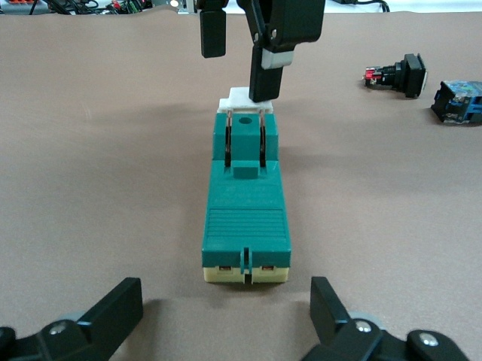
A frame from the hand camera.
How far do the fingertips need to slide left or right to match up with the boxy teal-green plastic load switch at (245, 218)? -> Right: 0.4 inches.
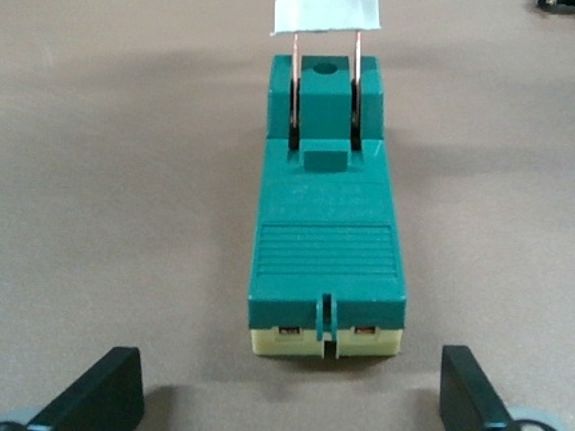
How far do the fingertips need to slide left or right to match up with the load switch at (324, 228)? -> Right: 0.4 inches.
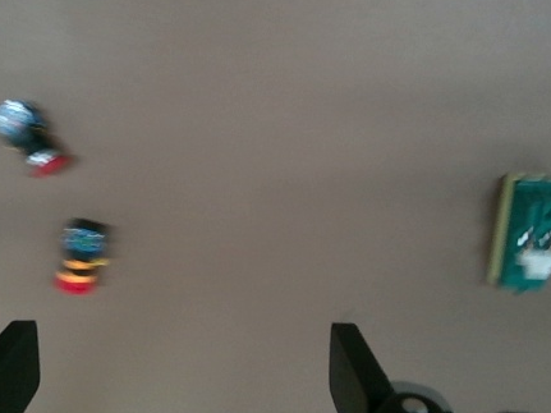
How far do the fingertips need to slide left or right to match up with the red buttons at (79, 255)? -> Left: 5.2 inches.
